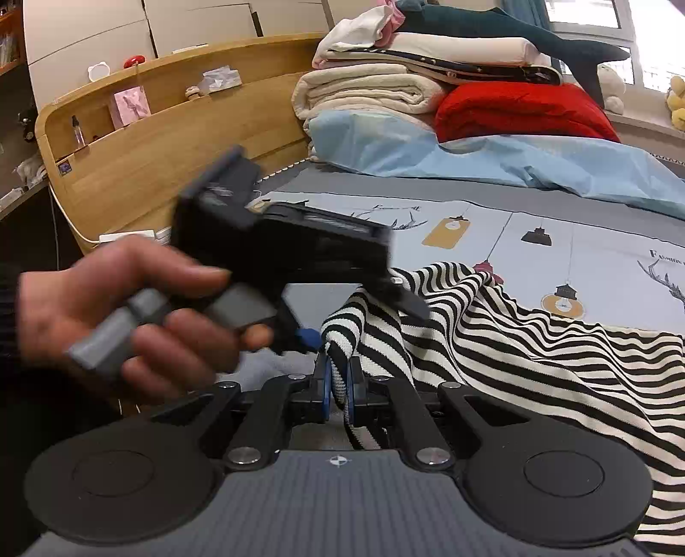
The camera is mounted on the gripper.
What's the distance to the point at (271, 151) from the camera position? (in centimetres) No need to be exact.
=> 123 cm.
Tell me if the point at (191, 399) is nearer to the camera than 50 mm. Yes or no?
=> No.
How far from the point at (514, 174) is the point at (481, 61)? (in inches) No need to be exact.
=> 15 in.
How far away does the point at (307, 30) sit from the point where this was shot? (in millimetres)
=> 1242 mm.
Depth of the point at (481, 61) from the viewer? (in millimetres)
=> 725 mm.
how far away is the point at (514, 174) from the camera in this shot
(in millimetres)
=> 714 mm.
